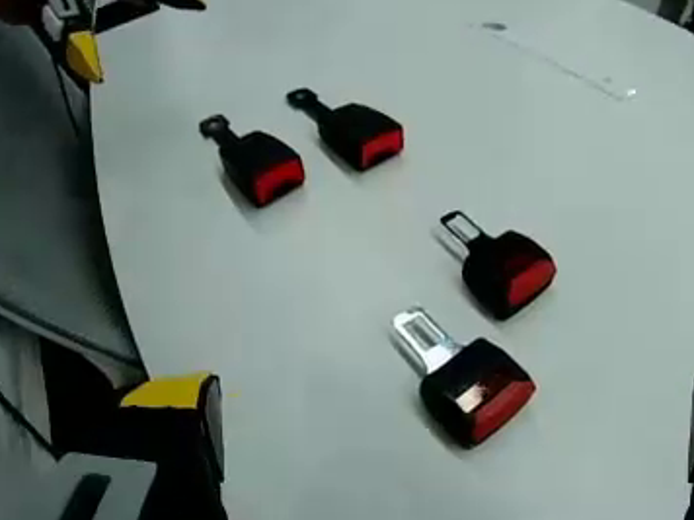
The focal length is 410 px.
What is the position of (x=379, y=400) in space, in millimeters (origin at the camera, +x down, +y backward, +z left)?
(85, -240, -16)

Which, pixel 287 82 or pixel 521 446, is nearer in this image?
pixel 521 446

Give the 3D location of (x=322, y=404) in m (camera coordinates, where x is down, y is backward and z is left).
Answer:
(0.087, -0.240, 0.017)

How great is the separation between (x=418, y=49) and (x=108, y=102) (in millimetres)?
470

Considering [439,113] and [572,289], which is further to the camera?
[439,113]

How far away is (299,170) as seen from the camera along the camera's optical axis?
13.63 inches

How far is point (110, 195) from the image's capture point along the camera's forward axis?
0.364 meters

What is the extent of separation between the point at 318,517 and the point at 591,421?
0.572ft

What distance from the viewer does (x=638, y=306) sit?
0.867 ft

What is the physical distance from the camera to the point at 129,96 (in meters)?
0.489

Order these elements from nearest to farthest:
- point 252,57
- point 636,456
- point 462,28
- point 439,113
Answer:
point 636,456 → point 439,113 → point 252,57 → point 462,28

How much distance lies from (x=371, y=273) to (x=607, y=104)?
1.471ft

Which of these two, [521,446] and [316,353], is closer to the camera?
[521,446]

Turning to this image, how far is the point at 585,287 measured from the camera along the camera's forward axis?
0.281 m

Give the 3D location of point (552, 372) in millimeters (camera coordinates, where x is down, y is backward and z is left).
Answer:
(78, -241, -130)

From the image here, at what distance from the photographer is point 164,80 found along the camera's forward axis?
51.1cm

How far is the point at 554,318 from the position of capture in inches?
10.51

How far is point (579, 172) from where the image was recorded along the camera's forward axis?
370mm

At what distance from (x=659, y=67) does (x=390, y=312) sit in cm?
78.8

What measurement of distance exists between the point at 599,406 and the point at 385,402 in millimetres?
139

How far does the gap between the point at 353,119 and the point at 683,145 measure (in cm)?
45.0

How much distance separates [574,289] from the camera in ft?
0.921

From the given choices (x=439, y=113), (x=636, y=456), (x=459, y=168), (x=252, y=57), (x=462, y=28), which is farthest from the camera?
(x=462, y=28)
